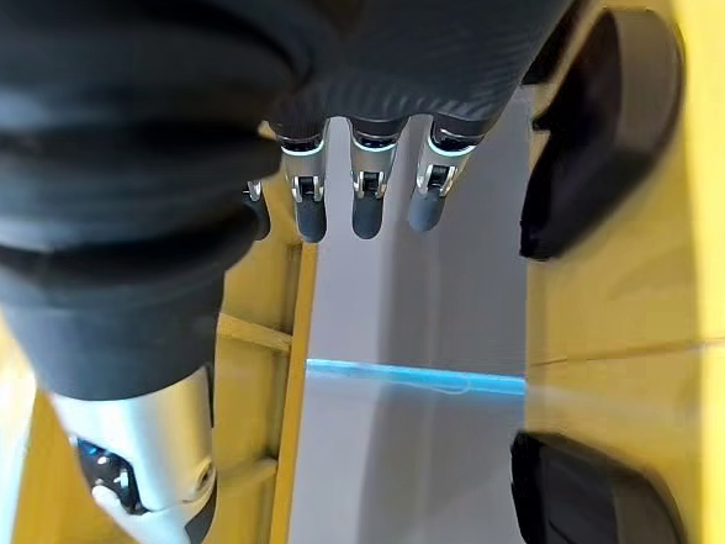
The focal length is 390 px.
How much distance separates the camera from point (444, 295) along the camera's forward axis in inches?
26.73

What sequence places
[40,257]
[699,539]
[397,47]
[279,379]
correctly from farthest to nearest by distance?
[279,379] > [699,539] > [397,47] > [40,257]

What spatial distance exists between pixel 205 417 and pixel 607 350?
307 millimetres

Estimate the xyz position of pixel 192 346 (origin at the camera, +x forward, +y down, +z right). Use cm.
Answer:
(6.4, 1.3, -2.9)

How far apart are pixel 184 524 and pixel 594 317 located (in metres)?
0.323

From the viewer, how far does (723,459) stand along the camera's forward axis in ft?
0.600

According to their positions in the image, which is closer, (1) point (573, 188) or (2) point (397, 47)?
(2) point (397, 47)

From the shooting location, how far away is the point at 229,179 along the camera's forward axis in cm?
5.9

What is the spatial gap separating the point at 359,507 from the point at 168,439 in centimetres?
66.5

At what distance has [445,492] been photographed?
61.1 cm

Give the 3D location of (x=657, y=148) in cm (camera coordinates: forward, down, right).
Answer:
(24.3, -7.3, 17.6)

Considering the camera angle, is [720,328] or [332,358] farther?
[332,358]

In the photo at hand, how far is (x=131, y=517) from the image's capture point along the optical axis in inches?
2.84

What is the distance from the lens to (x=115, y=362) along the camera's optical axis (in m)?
0.058

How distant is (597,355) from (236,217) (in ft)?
1.067

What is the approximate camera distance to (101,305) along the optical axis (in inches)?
2.04

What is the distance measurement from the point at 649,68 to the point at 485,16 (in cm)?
23.3

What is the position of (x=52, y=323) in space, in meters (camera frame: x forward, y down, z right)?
(0.052, 0.007, -0.043)

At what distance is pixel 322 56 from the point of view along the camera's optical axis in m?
0.065

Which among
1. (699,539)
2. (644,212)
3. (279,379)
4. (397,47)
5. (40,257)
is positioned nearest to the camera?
(40,257)

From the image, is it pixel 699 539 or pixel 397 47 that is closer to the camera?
pixel 397 47

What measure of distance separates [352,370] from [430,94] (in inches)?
24.60

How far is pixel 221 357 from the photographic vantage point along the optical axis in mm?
335
